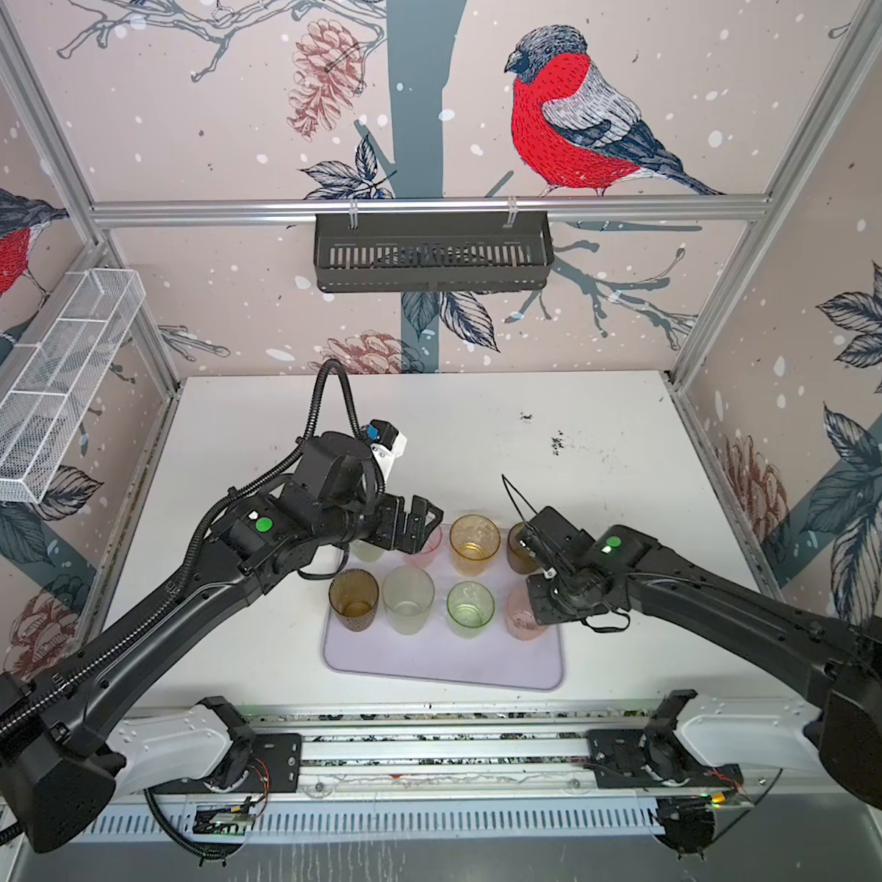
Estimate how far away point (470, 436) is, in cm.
112.1
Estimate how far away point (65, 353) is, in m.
0.843
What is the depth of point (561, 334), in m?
1.191
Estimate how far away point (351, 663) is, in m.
0.834
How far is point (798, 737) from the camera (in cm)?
48.3
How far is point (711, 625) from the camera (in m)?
0.500
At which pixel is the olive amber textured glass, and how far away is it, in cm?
(354, 596), 85.4 cm
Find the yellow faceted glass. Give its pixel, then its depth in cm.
(472, 542), 94.1 cm
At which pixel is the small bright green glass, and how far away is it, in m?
(470, 605), 0.874 m
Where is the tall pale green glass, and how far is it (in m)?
(407, 590), 0.816 m
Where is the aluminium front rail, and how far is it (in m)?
(406, 736), 0.778 m
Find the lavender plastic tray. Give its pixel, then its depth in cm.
(438, 616), 87.8 cm
